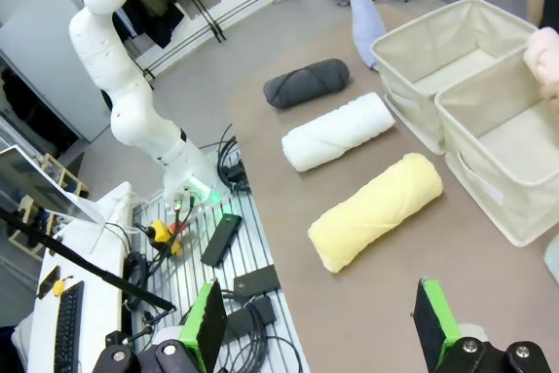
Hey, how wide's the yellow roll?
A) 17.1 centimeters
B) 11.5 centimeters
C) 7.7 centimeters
C) 7.7 centimeters
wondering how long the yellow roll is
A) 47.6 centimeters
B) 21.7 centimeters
B) 21.7 centimeters
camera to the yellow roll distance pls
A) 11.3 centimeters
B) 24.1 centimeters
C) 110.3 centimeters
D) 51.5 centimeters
D) 51.5 centimeters
